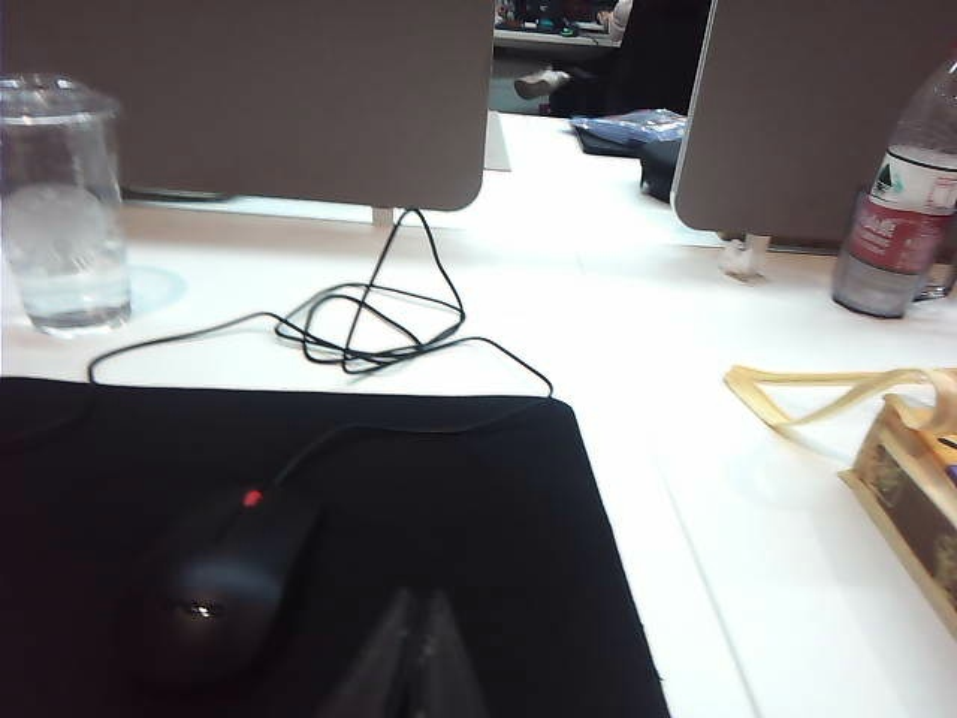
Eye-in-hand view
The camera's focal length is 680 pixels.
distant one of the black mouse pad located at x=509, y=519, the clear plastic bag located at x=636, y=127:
the clear plastic bag
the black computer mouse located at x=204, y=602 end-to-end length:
8.8 centimeters
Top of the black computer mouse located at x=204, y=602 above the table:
3.2 centimeters
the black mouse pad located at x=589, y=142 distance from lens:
112.5 centimeters
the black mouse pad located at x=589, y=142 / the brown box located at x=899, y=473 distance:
88.5 centimeters
